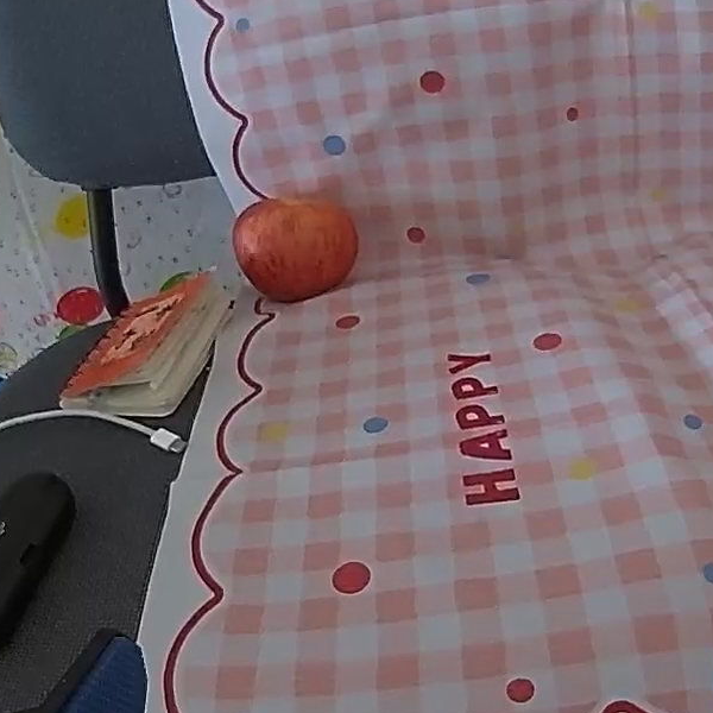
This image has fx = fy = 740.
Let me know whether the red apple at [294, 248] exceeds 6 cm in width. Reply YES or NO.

YES.

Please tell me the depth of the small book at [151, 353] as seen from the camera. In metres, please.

Around 0.386 m.

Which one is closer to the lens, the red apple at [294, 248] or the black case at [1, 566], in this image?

The black case.

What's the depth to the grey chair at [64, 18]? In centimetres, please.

Around 38.7 cm.

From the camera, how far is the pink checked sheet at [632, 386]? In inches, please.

Around 13.4 in.

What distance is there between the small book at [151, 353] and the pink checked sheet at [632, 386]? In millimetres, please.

Around 256 mm.

